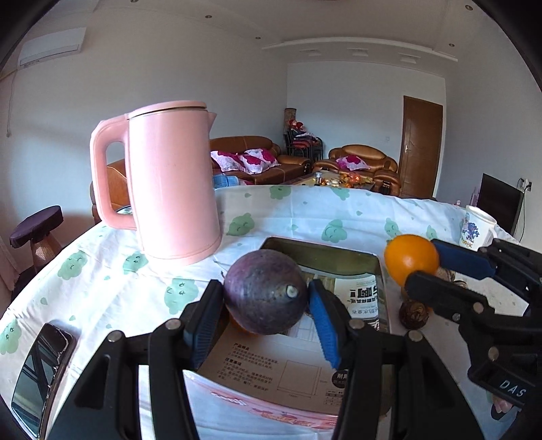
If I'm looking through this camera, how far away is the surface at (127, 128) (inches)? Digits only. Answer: 7.9
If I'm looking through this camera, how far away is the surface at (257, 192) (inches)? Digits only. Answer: 16.6
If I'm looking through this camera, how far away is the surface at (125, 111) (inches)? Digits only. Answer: 63.3
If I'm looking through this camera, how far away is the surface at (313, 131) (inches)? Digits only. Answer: 159.5
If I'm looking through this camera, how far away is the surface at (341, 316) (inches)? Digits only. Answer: 3.2
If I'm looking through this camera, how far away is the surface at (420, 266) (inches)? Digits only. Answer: 3.7
